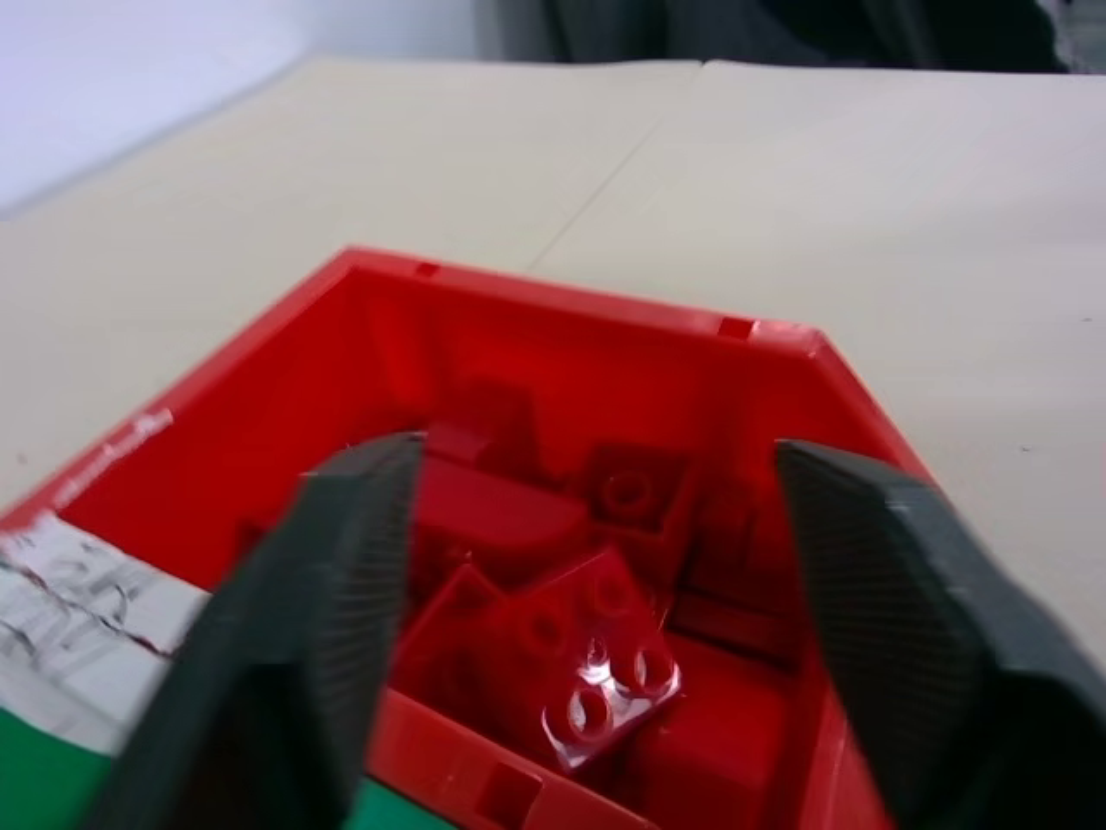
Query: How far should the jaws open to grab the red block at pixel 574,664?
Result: 0.041 m
